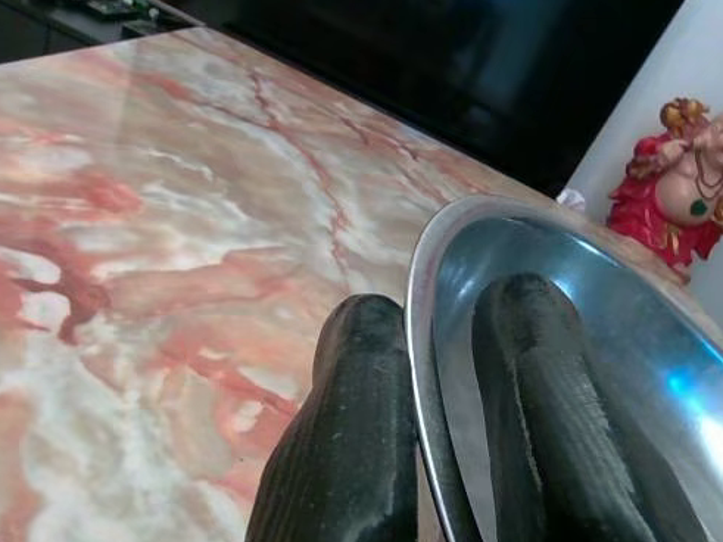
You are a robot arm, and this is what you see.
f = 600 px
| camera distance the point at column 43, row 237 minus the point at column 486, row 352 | 25.8 centimetres |
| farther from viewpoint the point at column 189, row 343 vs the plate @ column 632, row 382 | The point at column 189, row 343 |
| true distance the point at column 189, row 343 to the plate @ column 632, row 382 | 22.4 centimetres |
